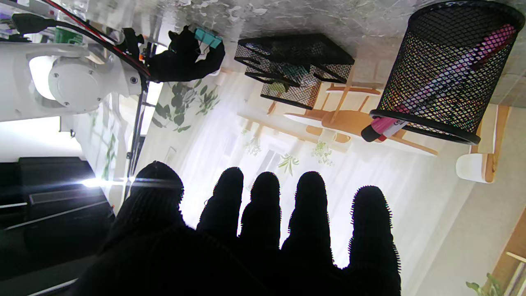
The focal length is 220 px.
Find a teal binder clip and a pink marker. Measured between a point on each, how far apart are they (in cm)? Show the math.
Teal binder clip: at (208, 37), depth ≈ 46.8 cm
Pink marker: at (436, 91), depth ≈ 18.5 cm
Difference across the image ≈ 31.3 cm
Depth difference = 46.8 - 18.5 = 28.3 cm
Straight-line distance = sqrt(difference across the image^2 + depth difference^2) = sqrt(31.3^2 + 28.3^2) = 42.2 cm
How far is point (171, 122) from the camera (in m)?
1.22
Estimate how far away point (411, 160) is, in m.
0.44
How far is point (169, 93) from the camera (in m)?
1.21
